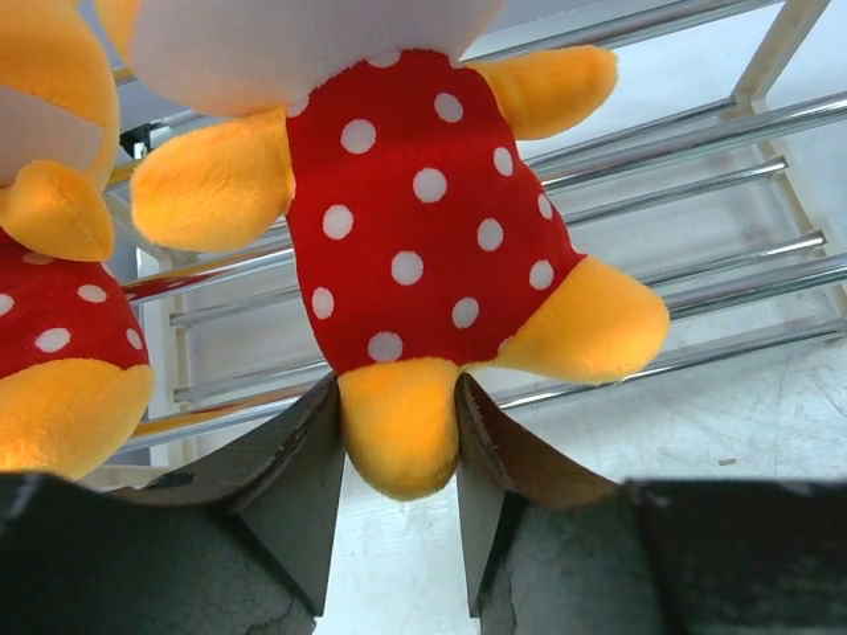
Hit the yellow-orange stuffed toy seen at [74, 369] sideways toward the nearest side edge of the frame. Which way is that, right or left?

left

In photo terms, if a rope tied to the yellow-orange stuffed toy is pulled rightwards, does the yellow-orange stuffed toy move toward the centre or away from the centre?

toward the centre

